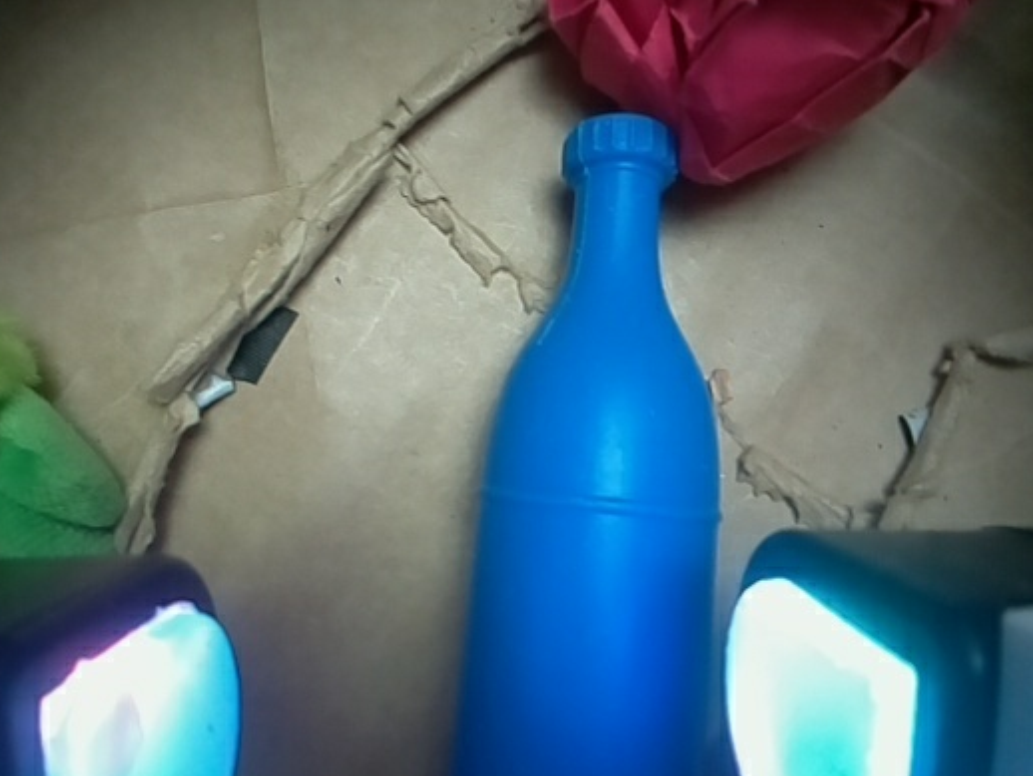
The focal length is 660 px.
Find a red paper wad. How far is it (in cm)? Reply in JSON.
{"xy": [772, 0], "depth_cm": 7.4}
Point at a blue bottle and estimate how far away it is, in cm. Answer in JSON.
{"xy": [611, 539], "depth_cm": 7.9}
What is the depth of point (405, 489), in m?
0.105
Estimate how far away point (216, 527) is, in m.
0.104
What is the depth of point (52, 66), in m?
0.116
